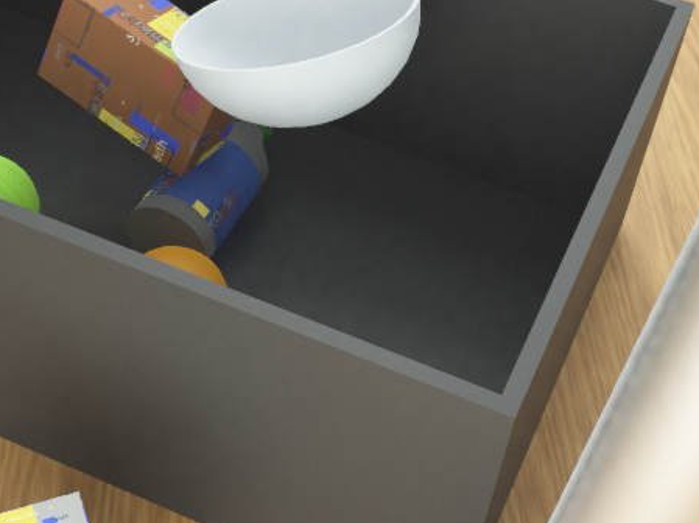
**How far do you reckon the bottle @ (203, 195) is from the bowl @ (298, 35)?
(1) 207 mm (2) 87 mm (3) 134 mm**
3

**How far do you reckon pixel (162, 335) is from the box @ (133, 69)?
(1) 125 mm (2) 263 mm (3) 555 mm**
2

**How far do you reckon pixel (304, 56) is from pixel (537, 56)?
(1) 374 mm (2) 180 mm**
2

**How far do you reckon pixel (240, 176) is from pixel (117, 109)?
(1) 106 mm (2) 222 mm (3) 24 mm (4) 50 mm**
1

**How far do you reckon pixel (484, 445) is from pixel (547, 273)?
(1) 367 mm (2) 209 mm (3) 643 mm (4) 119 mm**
1

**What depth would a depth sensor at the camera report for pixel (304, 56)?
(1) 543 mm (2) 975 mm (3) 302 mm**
2

